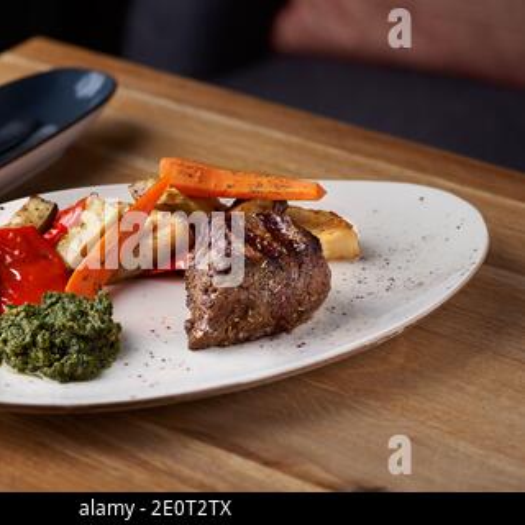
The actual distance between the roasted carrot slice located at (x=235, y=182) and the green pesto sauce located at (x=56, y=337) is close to 16 cm.
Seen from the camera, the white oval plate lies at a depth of 90 cm.
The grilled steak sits 86 cm from the camera.
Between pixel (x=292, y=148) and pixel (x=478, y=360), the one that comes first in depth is pixel (x=478, y=360).
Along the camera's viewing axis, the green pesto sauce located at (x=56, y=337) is 84 cm out.
